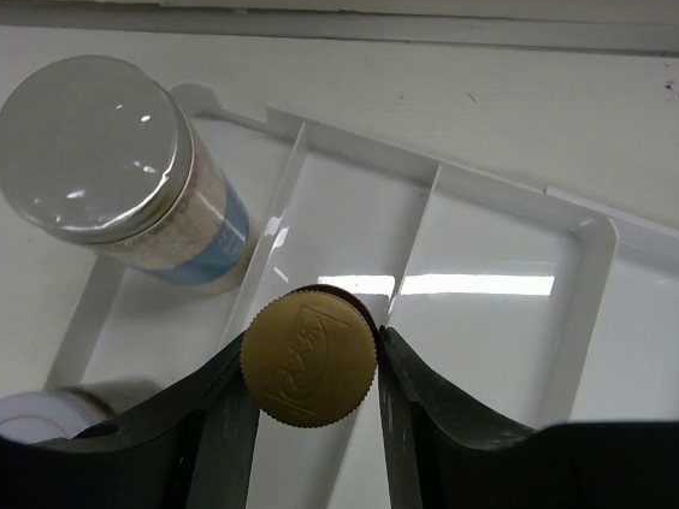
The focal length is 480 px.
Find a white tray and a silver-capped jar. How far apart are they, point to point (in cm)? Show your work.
White tray: pixel (565, 307), depth ≈ 28.0 cm
Silver-capped jar: pixel (99, 160), depth ≈ 13.8 cm
Offset in the image plane ≈ 21.1 cm
Depth offset = 28.0 - 13.8 = 14.2 cm
Distance = √(offset in the image plane² + depth offset²) = √(21.1² + 14.2²) = 25.4 cm
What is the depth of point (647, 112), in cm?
30.5
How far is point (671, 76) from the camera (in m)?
0.309
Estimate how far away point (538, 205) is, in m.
0.268
